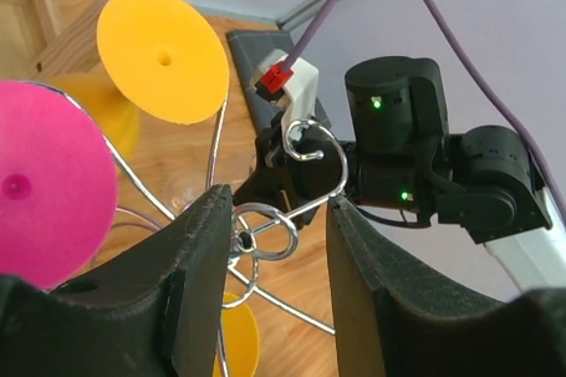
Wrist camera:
[INFO] the orange-yellow plastic cup at <241, 335> offset from fingertips along pointing direction: 2.6 inches
[INFO] the orange-yellow plastic cup at <241, 335> offset from gripper (L/R): Left by 1.4 inches
